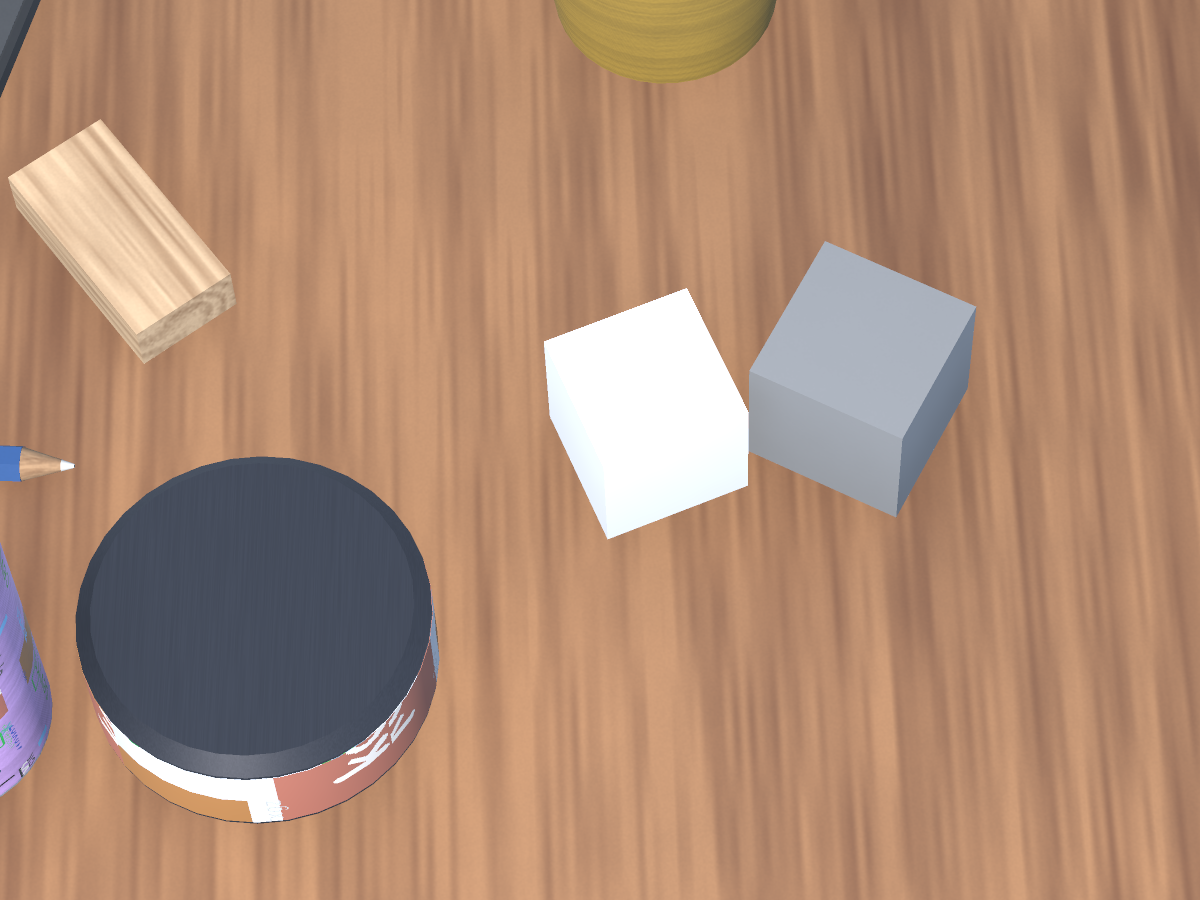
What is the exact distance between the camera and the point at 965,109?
1070 mm

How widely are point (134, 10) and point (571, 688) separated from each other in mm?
233

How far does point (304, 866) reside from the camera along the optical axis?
97.4 centimetres

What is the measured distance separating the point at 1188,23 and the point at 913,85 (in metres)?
0.07

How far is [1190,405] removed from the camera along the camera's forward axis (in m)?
1.03

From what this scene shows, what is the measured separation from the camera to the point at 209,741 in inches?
37.46

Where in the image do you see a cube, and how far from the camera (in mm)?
[647, 413], 986 mm

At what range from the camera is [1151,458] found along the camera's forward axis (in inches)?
40.13

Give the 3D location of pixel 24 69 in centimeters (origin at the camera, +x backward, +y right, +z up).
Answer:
(-108.4, -15.3, 10.1)

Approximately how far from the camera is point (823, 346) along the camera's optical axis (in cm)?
99.0

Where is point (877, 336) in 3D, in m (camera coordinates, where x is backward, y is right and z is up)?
(-0.991, 0.067, 0.028)

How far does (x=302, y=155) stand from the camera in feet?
3.51

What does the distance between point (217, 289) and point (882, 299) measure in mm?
171

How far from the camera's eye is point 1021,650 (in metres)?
0.99

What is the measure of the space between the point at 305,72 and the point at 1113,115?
0.21m

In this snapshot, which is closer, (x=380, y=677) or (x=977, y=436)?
(x=380, y=677)
